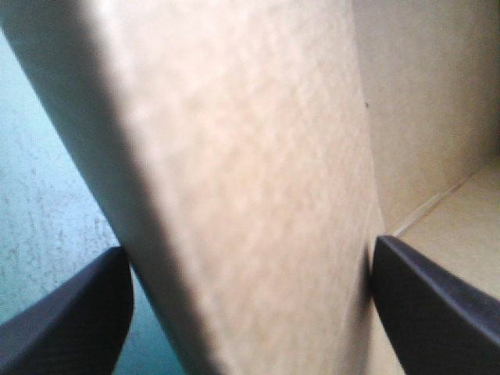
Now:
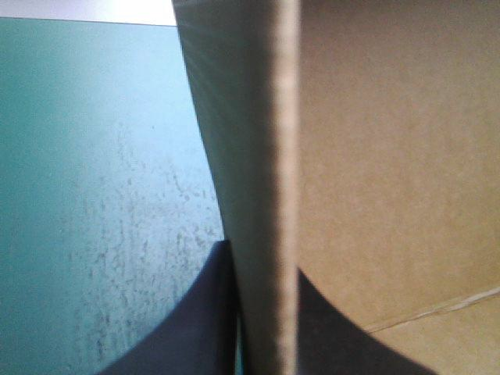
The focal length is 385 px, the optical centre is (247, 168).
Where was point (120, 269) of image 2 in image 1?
[36, 262]
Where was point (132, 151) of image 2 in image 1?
[32, 139]
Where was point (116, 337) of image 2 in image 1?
hidden
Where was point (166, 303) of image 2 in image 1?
hidden
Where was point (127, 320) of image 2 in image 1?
hidden
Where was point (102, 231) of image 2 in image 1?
[10, 226]
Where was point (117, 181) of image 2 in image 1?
[19, 172]
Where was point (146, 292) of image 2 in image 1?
hidden
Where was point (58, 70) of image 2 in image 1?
out of view
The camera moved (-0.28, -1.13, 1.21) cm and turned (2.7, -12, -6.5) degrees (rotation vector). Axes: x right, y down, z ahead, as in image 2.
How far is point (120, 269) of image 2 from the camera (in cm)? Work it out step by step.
Match in image 1: (36, 262)
Lens distortion: small
With the camera's turn undone = (36, 262) rotated by (-2.7, 12, 6.5) degrees = (120, 254)
Disparity in y = 254 - 269 = -15 px
Pixels from centre = 254 - 168 = 86 px
Depth = (focal length * move down - pixels from centre * move ahead) / disparity = (385 * (-1.13) - 86 * 1.21) / (-15) = (-435.05 - 104.06) / (-15) = -539.11 / (-15) = 35.9 cm
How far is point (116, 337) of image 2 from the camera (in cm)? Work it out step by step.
Match in image 1: hidden, so can't triangulate
Estimated depth ~ 33.4 cm
